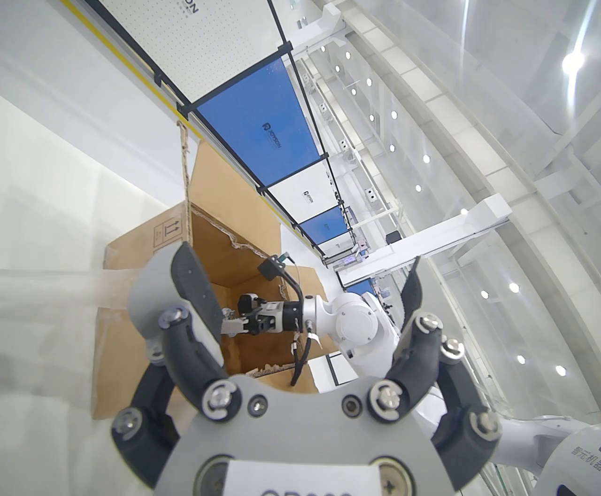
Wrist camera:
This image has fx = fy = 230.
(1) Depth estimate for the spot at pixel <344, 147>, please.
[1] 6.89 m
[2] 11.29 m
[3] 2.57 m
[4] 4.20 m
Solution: 1
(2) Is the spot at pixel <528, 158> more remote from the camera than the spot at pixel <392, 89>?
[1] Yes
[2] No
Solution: 2
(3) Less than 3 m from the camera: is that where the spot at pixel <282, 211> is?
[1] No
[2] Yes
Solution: 1
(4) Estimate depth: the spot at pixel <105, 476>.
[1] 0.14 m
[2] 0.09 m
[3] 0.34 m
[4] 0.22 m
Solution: 4
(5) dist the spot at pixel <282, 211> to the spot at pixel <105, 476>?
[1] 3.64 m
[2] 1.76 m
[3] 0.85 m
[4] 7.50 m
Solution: 1
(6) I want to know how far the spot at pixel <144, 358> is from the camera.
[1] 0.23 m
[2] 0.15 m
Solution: 1
